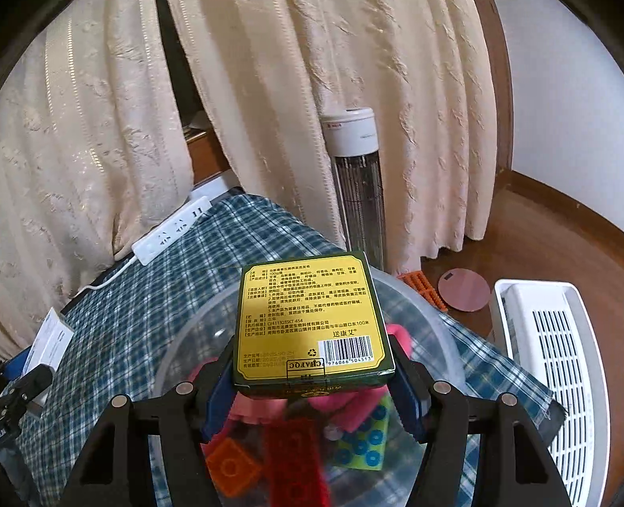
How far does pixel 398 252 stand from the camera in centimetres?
91.6

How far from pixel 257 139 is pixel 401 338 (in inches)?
20.10

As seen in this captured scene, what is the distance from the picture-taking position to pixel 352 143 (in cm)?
47.9

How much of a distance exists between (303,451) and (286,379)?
70mm

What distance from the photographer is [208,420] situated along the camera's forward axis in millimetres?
60

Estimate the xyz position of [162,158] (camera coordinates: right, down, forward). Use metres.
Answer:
(-0.257, -0.169, 0.345)

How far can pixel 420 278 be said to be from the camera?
98.9cm

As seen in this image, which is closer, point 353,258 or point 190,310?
point 353,258

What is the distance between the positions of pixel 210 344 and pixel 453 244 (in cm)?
125.6

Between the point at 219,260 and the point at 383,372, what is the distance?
29.3 centimetres

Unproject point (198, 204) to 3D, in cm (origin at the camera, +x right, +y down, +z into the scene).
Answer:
(-22.7, -10.1, 45.2)

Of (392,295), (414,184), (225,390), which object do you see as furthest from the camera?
(414,184)

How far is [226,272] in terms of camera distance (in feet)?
0.967

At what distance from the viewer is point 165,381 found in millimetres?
155

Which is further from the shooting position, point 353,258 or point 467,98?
point 467,98

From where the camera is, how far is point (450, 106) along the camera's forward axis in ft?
2.350

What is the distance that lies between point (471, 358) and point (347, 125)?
467 millimetres

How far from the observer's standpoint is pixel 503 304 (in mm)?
320

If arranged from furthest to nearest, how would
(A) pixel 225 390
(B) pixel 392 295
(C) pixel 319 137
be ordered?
(C) pixel 319 137 > (B) pixel 392 295 > (A) pixel 225 390

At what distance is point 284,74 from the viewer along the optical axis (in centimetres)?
35.6

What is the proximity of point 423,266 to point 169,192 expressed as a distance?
1185 millimetres

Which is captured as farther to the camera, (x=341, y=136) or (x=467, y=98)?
(x=467, y=98)

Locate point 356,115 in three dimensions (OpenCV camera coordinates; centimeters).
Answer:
(9.0, -29.0, 45.0)
